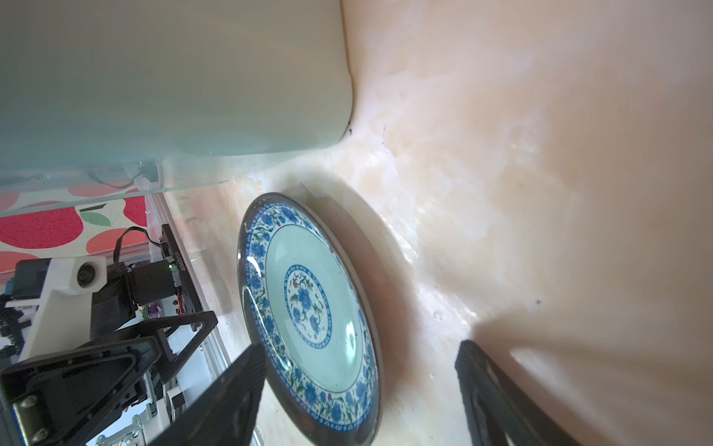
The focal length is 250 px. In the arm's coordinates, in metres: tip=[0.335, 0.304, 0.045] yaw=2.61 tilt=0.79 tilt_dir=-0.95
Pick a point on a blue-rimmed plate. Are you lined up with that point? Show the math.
Blue-rimmed plate: pixel (308, 316)
Going straight down, the gripper lands at: (403, 318)
Offset right in the image ≈ -0.074 m
Offset up in the image ≈ -0.028 m
Image right, in the arm's axes = (cos(yaw), sin(yaw)) = (cos(2.61), sin(2.61)) = (-0.862, 0.507)
Image up, in the arm's axes = (-sin(yaw), cos(yaw)) = (-0.507, -0.862)
Move = offset right × image right + offset up × image up = -0.074 × (-0.862, 0.507) + (-0.028) × (-0.507, -0.862) = (0.078, -0.013) m
New position = tip + move = (0.335, 0.304) + (0.078, -0.013) = (0.413, 0.291) m
Distance to move = √(0.078² + (-0.013)²) = 0.079 m
Lined up (within 0.02 m)? 0.079 ≥ 0.02, so no
